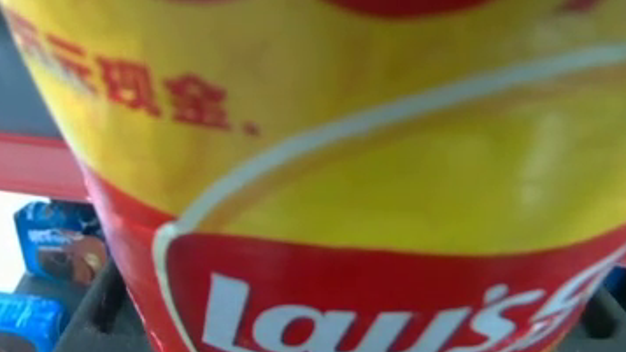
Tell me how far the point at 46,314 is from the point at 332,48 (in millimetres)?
671

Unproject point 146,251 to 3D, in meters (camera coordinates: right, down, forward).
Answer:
(-0.015, 0.007, 0.054)

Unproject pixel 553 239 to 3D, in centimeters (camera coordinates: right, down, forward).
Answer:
(2.0, 0.5, 4.9)

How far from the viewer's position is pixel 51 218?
0.67 m

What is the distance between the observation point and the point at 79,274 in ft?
2.28

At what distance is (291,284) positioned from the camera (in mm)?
51

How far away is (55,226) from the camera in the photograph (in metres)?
0.67

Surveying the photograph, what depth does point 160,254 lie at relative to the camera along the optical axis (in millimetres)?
53

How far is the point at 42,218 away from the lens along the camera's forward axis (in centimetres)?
66.7

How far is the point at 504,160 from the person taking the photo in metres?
0.04

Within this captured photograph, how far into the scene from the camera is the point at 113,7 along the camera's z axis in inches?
1.44

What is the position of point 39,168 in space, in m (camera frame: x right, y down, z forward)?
(-0.175, -0.004, 0.368)

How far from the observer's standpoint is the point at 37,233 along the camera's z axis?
68.1 centimetres

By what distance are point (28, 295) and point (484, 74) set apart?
0.69m

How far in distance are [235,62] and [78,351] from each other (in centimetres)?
6.0

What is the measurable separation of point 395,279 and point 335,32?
2.3cm

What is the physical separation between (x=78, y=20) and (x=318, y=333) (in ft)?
0.12
